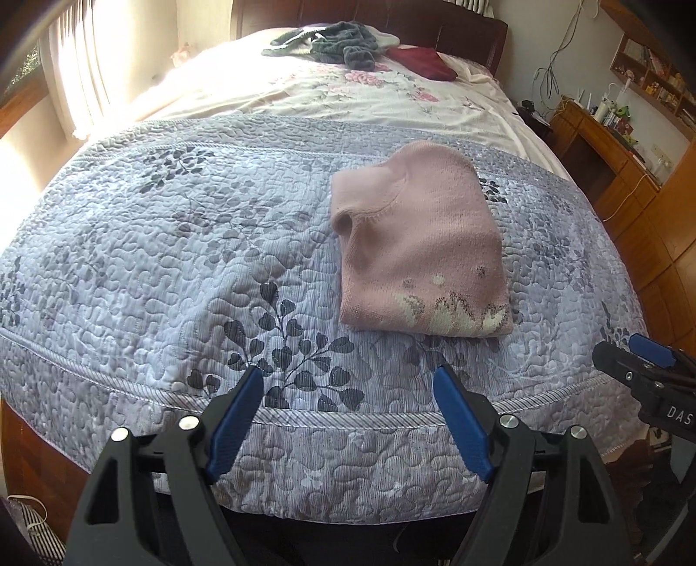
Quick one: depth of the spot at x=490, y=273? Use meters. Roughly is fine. 0.29 meters.
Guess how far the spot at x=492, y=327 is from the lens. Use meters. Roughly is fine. 0.27 meters.
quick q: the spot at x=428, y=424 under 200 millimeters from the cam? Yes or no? No.
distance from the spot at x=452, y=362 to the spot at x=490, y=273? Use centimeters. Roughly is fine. 12 centimeters.
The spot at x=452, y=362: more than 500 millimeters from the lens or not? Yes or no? No.
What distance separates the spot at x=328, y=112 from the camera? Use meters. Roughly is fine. 0.59 meters.
